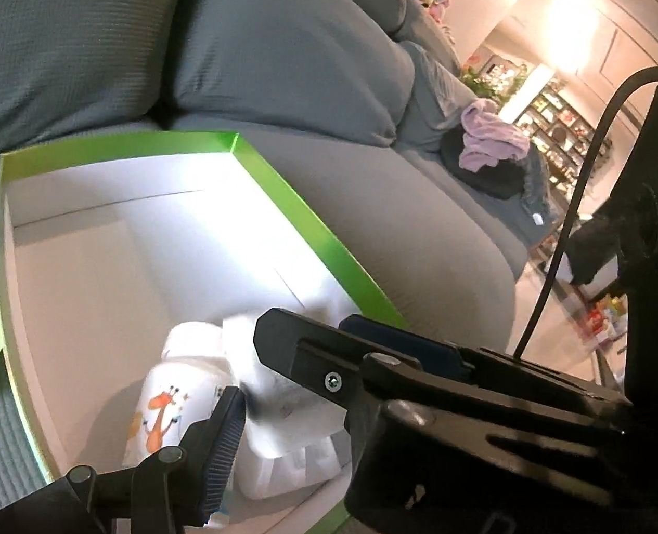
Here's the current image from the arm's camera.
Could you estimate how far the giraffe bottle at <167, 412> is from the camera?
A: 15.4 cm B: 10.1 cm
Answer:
B
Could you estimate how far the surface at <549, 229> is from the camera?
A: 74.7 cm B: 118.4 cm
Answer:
B
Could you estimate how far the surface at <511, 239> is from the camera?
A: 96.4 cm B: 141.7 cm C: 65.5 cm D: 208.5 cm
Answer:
A
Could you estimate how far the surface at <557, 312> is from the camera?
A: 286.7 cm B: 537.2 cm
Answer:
A
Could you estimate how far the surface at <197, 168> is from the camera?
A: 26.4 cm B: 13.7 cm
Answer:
A
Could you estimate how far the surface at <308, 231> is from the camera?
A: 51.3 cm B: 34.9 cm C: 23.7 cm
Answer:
C
